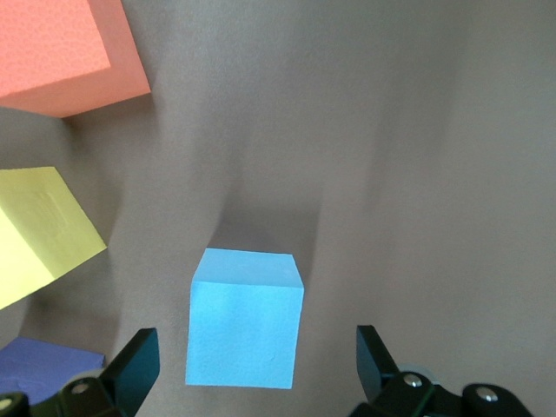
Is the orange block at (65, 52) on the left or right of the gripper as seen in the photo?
left
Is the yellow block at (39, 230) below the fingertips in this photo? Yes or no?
no
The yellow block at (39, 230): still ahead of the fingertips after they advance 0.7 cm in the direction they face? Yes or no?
yes
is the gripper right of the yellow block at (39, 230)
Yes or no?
yes
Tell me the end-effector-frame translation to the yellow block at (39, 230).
left by 4.5 in, up by 1.9 in, forward by 0.7 in
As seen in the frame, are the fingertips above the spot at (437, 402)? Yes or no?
yes
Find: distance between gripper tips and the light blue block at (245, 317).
0.4 in
